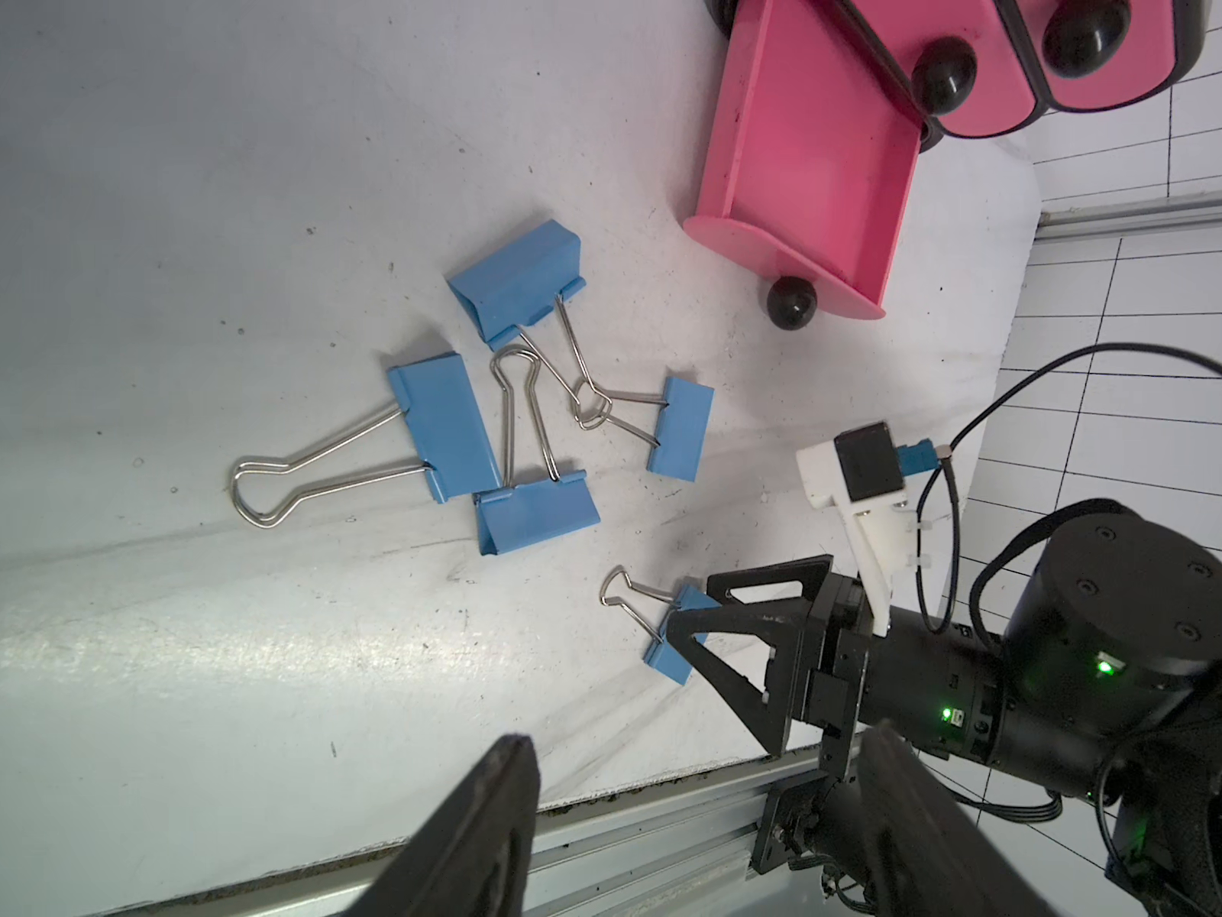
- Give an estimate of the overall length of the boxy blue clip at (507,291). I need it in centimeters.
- 5.2 centimeters
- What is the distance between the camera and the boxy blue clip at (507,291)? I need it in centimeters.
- 20.0 centimeters
